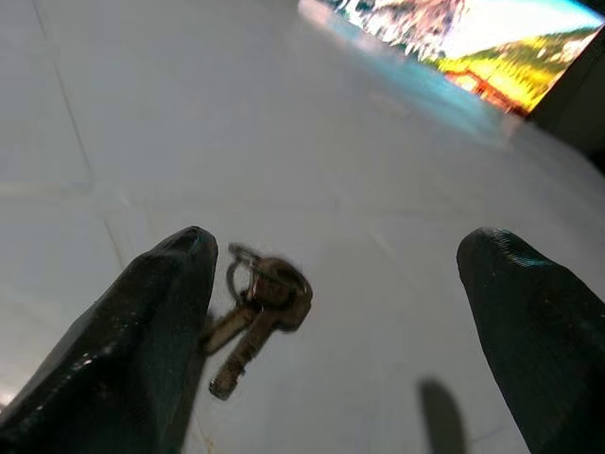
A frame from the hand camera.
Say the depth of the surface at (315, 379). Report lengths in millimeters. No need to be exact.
118

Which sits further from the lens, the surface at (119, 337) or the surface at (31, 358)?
surface at (31, 358)

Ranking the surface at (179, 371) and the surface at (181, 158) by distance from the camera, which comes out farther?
surface at (181, 158)

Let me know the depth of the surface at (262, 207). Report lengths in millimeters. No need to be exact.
169

